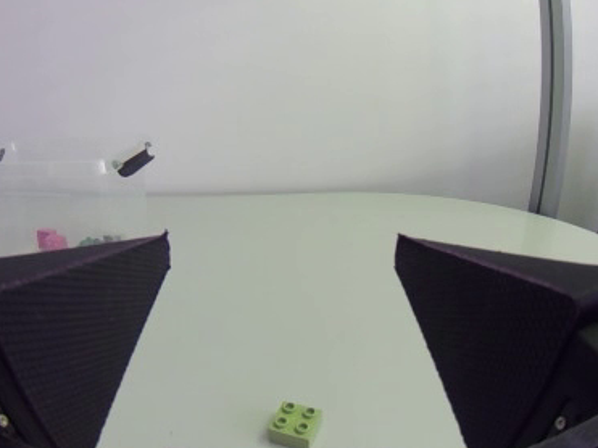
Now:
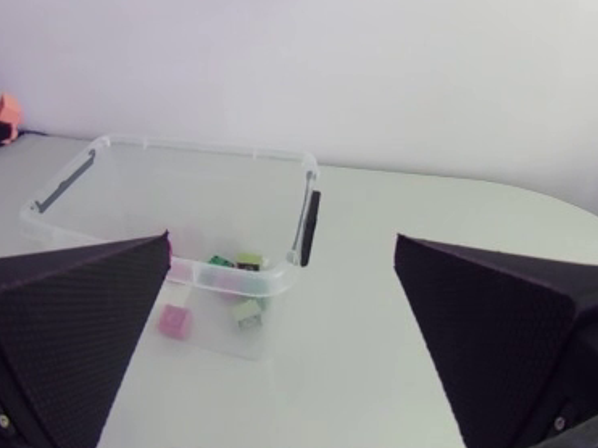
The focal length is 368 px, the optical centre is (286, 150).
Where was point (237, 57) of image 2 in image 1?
[119, 107]
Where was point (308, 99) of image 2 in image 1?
[174, 137]
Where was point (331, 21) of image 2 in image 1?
[187, 71]
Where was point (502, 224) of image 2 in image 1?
[351, 212]
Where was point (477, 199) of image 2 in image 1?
[330, 201]
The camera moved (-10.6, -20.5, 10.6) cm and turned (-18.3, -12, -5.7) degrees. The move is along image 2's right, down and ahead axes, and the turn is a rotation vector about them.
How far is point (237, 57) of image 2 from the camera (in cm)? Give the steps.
In image 1: (119, 107)
Lens distortion: too large to triangulate
Estimated depth ≈ 65.1 cm
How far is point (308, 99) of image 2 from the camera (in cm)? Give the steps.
In image 1: (174, 137)
Lens distortion: small
Corrected for the turn = (174, 137) rotated by (18.3, 12, 5.7) degrees = (258, 9)
Parallax in y = 9 - 99 = -90 px
Pixels from centre = 9 - 150 = -141 px
Depth = (focal length · move down - pixels from centre · move ahead) / parallax = (368 · (-20.5) - (-141) · 10.6) / (-90) = (-7544 - (-1494.6)) / (-90) = -6049.4 / (-90) = 67.2 cm
